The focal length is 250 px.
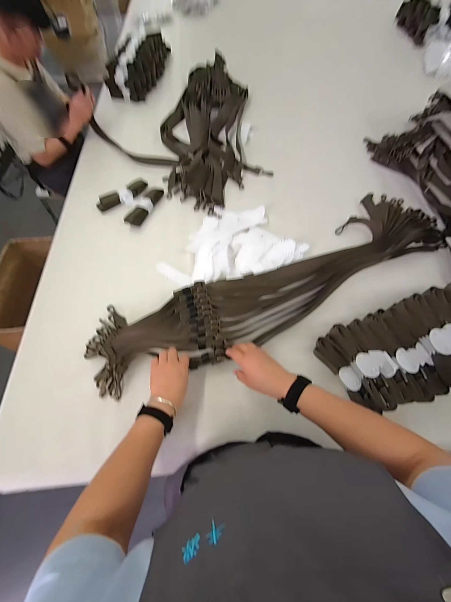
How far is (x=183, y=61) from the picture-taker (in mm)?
1550

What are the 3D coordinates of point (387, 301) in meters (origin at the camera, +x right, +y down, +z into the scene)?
(0.436, 0.004, 0.689)

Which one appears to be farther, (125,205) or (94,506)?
(125,205)

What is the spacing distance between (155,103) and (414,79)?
1.35 metres

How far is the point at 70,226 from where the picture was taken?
0.85 m

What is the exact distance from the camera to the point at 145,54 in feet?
4.27

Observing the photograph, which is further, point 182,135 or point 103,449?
point 182,135

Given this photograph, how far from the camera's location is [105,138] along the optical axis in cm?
111.9

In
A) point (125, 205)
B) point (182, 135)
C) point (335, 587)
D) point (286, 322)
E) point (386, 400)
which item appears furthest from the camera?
point (182, 135)

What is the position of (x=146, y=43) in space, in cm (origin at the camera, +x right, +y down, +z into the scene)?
(-41.9, -135.8, 135.7)

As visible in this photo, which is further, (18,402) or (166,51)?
(166,51)

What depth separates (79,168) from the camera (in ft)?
3.33

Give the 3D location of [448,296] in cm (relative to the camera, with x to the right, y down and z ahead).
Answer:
(47.9, -0.8, 55.6)

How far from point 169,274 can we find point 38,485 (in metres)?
0.58

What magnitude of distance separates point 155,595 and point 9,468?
55.5 centimetres

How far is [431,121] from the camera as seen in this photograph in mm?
902

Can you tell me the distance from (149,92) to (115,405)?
1.57 meters

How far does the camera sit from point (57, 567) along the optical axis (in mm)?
227

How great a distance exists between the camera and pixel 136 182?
36.88 inches

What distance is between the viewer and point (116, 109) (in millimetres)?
1271

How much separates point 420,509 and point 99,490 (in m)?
0.37

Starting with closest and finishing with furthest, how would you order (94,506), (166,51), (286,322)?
1. (94,506)
2. (286,322)
3. (166,51)

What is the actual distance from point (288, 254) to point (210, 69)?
122.6cm
